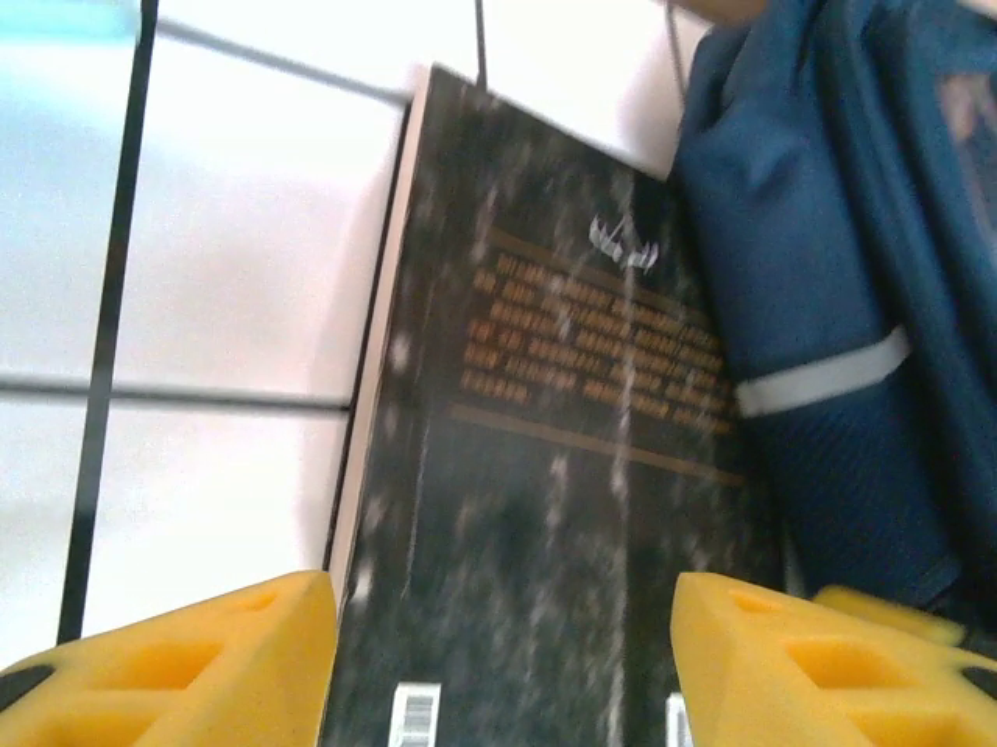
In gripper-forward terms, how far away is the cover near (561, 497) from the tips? 6cm
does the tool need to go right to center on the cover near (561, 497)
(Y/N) Y
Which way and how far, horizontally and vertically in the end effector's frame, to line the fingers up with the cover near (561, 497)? right by 2cm, down by 3cm
